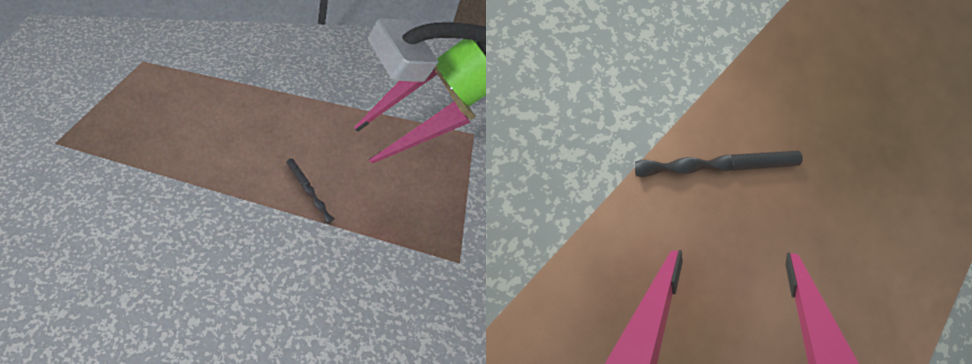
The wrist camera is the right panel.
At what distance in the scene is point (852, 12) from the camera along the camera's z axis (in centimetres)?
26.2

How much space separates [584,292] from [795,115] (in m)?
0.185

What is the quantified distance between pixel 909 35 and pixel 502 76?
32.6 cm

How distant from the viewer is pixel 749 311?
193mm

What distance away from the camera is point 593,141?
19.5cm

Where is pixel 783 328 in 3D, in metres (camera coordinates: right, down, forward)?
(0.036, 0.095, 0.195)

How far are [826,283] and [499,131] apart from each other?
23.3 cm

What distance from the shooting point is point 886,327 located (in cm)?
21.0

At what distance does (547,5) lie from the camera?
8.17 inches

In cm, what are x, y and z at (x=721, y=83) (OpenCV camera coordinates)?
(-0.6, -7.4, 22.2)

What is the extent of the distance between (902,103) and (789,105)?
10.4 centimetres

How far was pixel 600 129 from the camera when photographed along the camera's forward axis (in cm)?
19.8

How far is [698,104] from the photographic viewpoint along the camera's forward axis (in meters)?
0.215

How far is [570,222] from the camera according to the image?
0.601ft

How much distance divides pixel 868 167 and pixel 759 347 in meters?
0.152

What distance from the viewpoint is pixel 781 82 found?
0.764 feet

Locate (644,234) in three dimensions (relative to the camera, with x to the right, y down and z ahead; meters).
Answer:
(-0.053, 0.033, 0.190)

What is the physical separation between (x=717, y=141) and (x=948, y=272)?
0.661ft
